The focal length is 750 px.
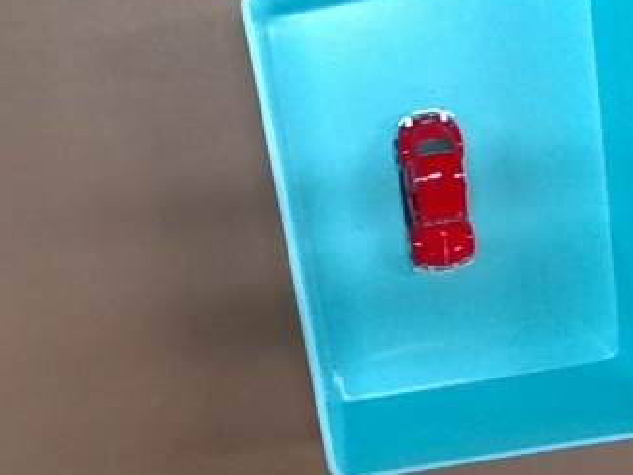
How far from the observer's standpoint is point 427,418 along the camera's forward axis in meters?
0.55

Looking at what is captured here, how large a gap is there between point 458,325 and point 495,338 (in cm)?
3.0

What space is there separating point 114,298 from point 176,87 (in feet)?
0.54

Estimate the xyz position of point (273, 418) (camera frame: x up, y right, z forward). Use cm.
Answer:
(-14.2, -3.5, 58.3)

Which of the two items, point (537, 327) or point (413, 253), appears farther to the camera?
point (537, 327)

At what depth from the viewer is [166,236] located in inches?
21.63

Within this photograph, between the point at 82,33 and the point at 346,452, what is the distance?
13.64 inches

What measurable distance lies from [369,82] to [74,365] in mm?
310

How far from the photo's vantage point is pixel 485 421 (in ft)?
1.74

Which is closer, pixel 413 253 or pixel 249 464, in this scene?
pixel 413 253

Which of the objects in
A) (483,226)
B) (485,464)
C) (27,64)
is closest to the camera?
(27,64)

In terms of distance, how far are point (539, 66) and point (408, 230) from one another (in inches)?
5.70

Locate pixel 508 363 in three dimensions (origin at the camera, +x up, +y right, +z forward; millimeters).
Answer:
(-97, 145, 582)

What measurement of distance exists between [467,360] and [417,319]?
51 mm

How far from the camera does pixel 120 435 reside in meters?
0.58

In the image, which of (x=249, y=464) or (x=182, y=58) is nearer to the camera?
(x=182, y=58)

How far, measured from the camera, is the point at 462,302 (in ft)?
1.87

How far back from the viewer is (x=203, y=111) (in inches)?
20.95

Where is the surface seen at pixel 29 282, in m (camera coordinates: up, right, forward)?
(-0.035, -0.219, 0.552)

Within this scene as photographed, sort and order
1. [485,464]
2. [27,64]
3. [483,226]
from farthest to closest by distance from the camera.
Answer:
1. [485,464]
2. [483,226]
3. [27,64]

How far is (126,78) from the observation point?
52.4 cm

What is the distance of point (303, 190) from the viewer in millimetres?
549

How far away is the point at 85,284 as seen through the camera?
554 mm
